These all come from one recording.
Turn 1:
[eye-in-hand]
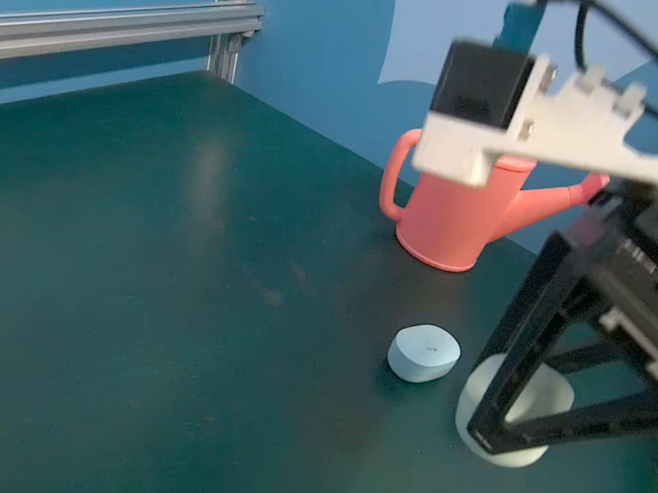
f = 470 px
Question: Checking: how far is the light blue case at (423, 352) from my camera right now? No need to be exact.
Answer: 37 cm

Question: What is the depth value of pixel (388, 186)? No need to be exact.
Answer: 52 cm

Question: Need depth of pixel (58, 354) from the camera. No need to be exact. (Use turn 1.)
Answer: 28 cm

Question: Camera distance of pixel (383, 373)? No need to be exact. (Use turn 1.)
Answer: 37 cm

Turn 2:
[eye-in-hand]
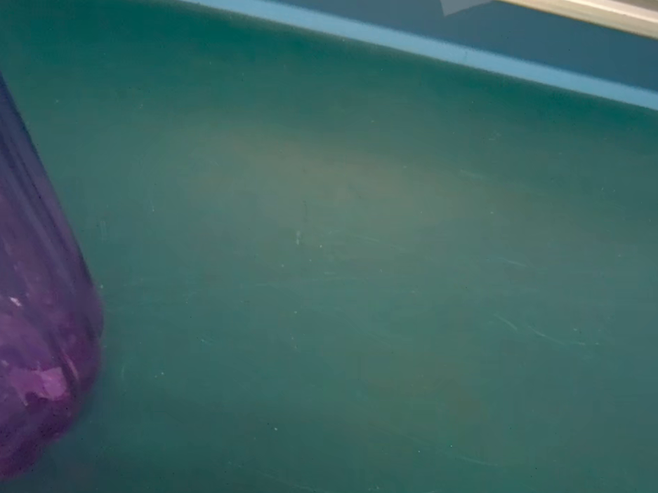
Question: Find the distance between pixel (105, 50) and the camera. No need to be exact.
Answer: 31 cm

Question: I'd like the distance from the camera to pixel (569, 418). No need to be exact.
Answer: 23 cm

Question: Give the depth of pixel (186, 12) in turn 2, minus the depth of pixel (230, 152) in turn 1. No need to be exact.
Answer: -19 cm

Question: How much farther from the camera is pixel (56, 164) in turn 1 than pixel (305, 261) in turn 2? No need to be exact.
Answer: 19 cm

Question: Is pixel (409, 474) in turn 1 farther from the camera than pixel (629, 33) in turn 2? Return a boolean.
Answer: False

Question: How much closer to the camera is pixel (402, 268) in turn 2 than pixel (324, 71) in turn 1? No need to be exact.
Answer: 43 cm

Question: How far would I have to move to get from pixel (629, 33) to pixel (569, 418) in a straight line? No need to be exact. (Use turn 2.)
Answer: 31 cm

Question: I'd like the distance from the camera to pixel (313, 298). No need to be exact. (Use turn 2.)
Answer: 23 cm

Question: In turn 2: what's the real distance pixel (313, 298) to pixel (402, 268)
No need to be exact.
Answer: 6 cm

